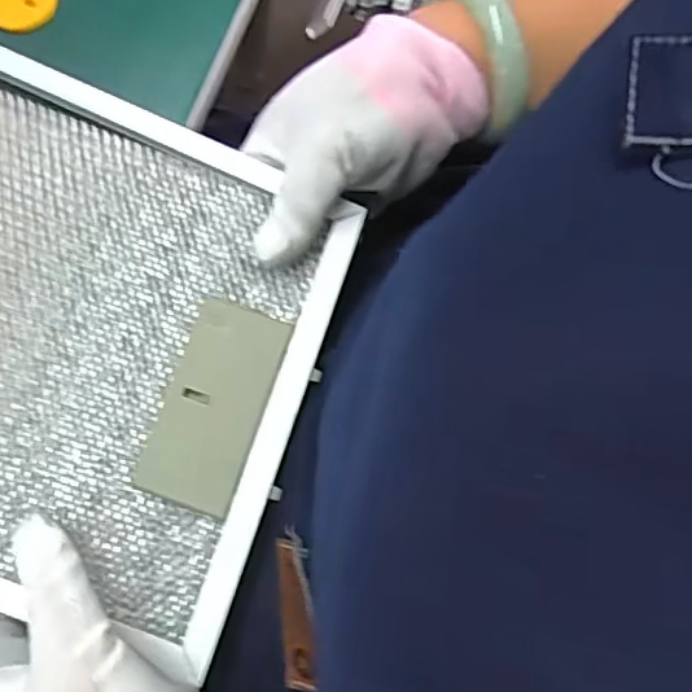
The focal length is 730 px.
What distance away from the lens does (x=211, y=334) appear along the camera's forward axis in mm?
307

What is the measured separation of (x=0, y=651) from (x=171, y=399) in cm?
11.3

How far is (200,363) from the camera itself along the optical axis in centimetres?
30.4

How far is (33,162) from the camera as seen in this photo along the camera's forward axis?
0.308 m

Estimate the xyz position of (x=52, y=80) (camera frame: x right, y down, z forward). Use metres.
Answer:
(-0.136, -0.123, 0.318)

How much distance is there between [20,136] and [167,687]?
0.767 feet

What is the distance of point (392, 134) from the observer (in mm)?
303

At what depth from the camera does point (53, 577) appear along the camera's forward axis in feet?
0.811

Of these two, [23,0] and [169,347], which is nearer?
[169,347]

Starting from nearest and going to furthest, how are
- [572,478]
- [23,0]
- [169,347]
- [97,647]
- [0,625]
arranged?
[572,478]
[97,647]
[0,625]
[169,347]
[23,0]

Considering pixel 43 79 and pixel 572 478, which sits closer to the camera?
pixel 572 478

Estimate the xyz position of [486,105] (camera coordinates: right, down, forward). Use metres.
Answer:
(0.058, -0.102, 0.319)

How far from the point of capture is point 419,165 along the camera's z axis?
13.11 inches

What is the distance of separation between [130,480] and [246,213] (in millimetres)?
128

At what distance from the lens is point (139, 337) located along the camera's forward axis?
30.8 centimetres

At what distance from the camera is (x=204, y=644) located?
0.281m

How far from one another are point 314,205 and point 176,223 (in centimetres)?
6.5

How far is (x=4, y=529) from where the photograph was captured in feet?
0.917

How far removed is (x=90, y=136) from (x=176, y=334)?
0.098 m

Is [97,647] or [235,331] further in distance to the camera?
[235,331]

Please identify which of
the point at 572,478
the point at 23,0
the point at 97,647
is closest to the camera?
the point at 572,478

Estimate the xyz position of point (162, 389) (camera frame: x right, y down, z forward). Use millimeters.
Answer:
(-79, 18, 304)

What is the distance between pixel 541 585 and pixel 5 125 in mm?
279
